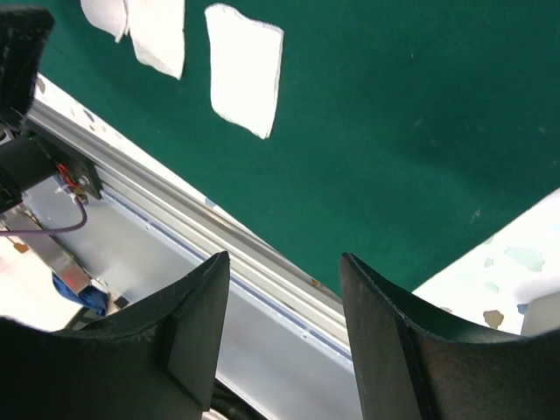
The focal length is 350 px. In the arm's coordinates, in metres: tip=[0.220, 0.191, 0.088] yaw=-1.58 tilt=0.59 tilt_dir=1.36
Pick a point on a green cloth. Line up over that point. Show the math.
Green cloth: pixel (415, 139)
Where the gripper would land: (360, 167)
Error right in the image ~ 0.025 m
Error up in the image ~ 0.027 m
Image right, in the arm's axes = (cos(yaw), sin(yaw)) = (cos(-1.58), sin(-1.58)) = (-0.009, -1.000)
Image up, in the arm's axes = (-sin(yaw), cos(yaw)) = (1.000, -0.009)
Move = error right * image right + error up * image up = 0.025 * (-0.009, -1.000) + 0.027 * (1.000, -0.009) = (0.027, -0.025) m
Target = tip + move = (0.220, 0.191) + (0.027, -0.025) = (0.247, 0.166) m
Distance to move = sqrt(0.027**2 + (-0.025)**2) = 0.037 m
Already lined up (within 0.02 m)? 0.037 >= 0.02, so no
